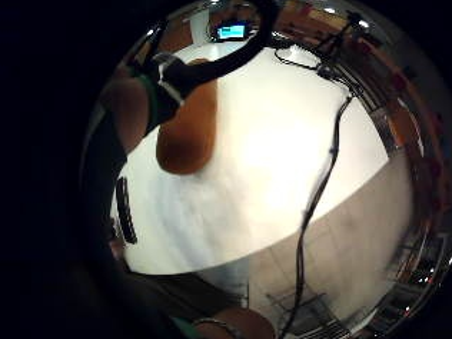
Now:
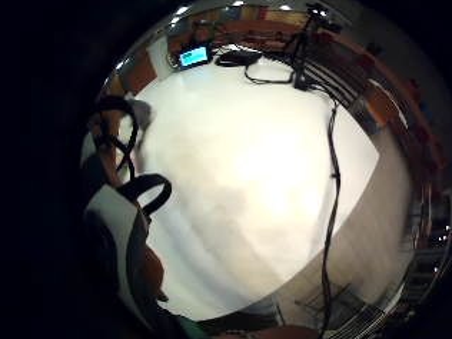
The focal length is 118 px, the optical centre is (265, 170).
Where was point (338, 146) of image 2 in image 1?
[345, 133]
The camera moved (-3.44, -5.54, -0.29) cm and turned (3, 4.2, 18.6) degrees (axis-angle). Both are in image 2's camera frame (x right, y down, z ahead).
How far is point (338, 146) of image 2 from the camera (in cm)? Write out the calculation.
Same point in image 1: (345, 133)
Lens distortion: too large to triangulate
Estimated depth: about 19.9 cm
